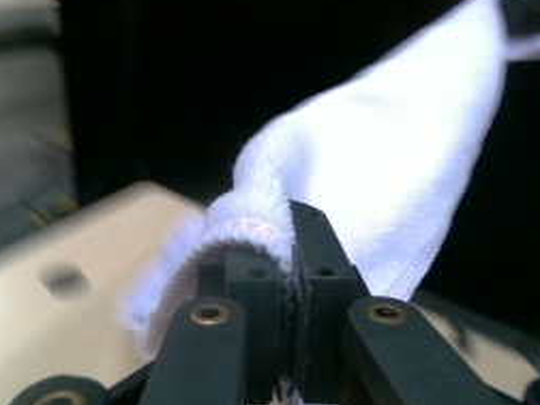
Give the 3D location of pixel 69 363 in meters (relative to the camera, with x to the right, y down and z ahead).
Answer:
(-0.201, 0.162, 0.447)

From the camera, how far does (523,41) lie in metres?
0.304

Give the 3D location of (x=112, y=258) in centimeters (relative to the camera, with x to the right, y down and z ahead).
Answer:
(-20.8, 7.4, 59.6)

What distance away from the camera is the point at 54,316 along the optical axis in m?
0.496

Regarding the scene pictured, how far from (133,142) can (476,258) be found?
104.7 cm

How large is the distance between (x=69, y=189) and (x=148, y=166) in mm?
639

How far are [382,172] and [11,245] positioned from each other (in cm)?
169.1

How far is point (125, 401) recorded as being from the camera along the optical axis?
0.062 m

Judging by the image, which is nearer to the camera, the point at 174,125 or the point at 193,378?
the point at 193,378

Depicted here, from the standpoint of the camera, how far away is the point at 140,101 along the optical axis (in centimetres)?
139.8

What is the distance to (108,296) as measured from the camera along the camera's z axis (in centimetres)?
53.7

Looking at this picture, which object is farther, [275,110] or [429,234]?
[275,110]

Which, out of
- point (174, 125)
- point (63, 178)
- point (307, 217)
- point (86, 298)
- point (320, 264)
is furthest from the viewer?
point (63, 178)

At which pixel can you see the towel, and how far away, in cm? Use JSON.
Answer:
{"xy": [371, 155], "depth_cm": 17.7}

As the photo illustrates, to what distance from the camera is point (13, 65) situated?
5.154 feet

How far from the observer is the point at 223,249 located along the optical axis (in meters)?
0.092

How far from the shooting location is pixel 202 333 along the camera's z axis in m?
0.066

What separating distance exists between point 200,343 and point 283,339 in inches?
1.07
